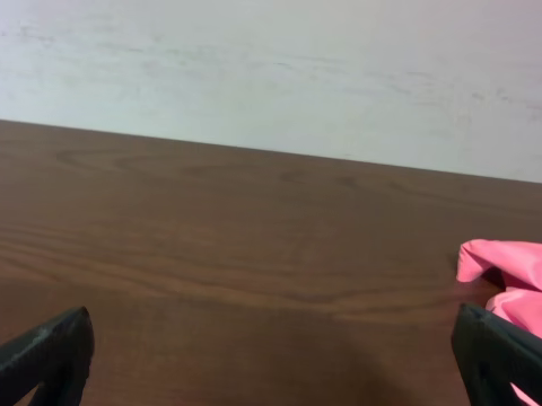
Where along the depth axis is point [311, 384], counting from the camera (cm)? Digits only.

26.2

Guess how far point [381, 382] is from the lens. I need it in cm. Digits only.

26.8

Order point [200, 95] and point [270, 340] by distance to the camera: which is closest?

point [270, 340]

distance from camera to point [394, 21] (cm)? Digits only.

50.9

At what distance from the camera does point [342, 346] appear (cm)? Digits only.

29.2

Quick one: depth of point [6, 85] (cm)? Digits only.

59.4

